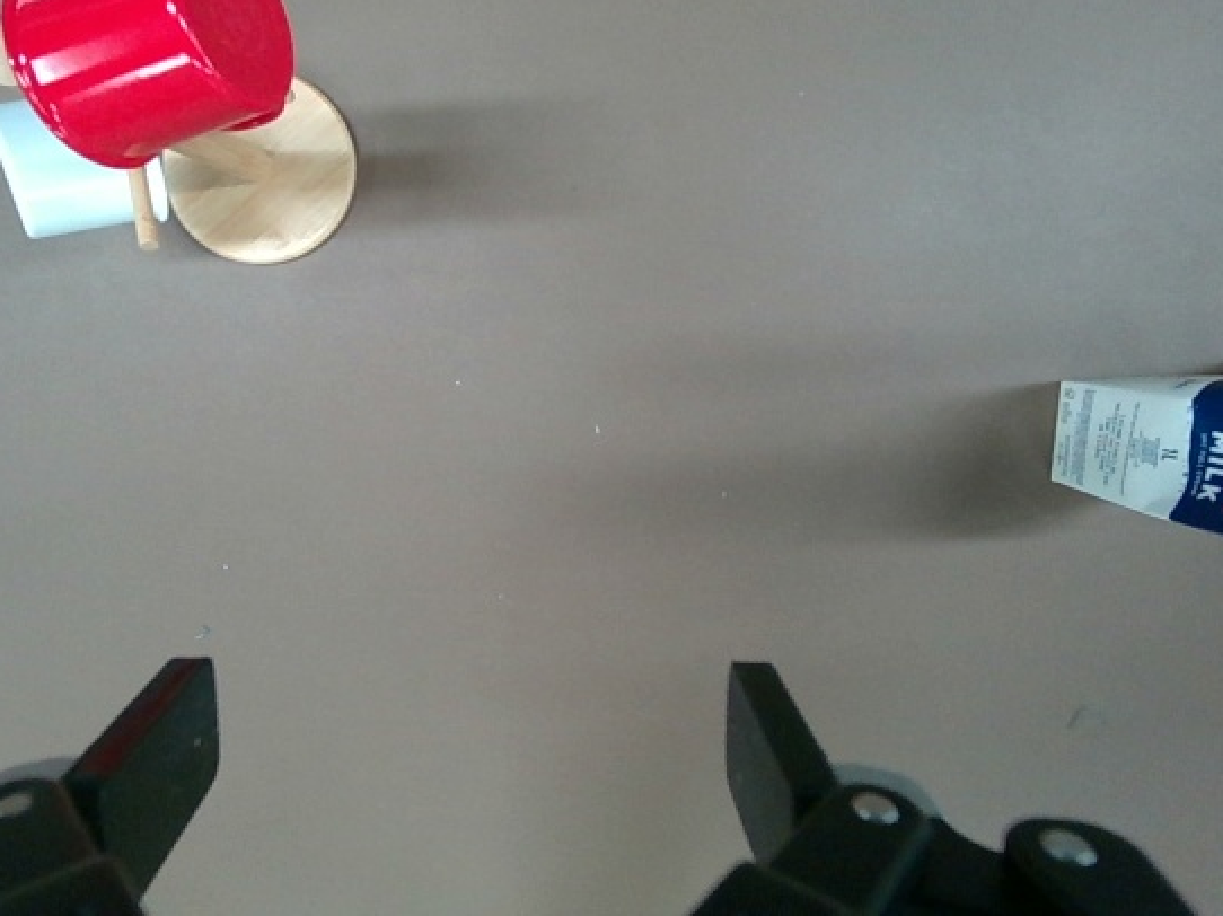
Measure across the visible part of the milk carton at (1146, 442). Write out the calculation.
True span: about 8.3 cm
Edge pixels: (1146, 380), (1146, 513)
Span in pixels = 513 - 380 = 133 px
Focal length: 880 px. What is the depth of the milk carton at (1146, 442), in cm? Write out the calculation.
Distance = focal length * true span / span in pixels = 880 * 8.3 / 133 = 54.9 cm
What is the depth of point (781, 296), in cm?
58.6
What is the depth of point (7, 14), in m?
0.285
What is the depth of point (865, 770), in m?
0.624
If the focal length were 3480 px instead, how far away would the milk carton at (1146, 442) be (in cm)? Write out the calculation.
Distance = focal length * true span / span in pixels = 3480 * 8.3 / 133 = 217.2 cm
